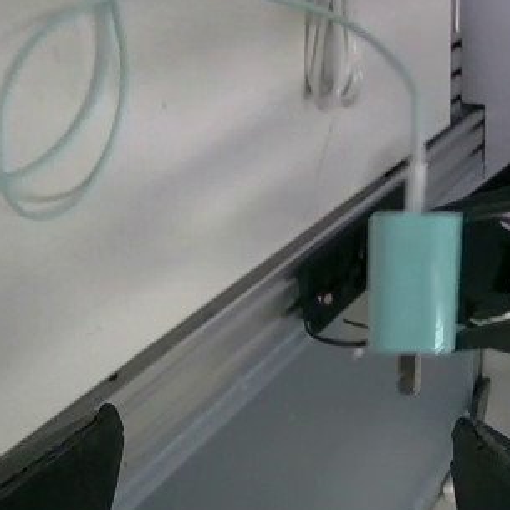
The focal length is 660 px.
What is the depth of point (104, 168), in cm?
36.3
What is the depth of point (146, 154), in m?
0.385
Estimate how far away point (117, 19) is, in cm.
34.6
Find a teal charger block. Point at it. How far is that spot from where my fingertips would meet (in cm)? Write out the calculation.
Where the fingertips would meet: at (285, 428), depth ≈ 14.9 cm
Teal charger block: at (412, 263), depth ≈ 19.4 cm
Ahead = object depth - fingertip depth = 19.4 - 14.9 = 4.5 cm
Right of the fingertips ≈ 3.5 cm
Down from the fingertips ≈ -4.3 cm
Straight-line distance = sqrt(ahead^2 + right^2 + down^2) = sqrt(4.5^2 + 3.5^2 + (-4.3)^2) = 7.1 cm
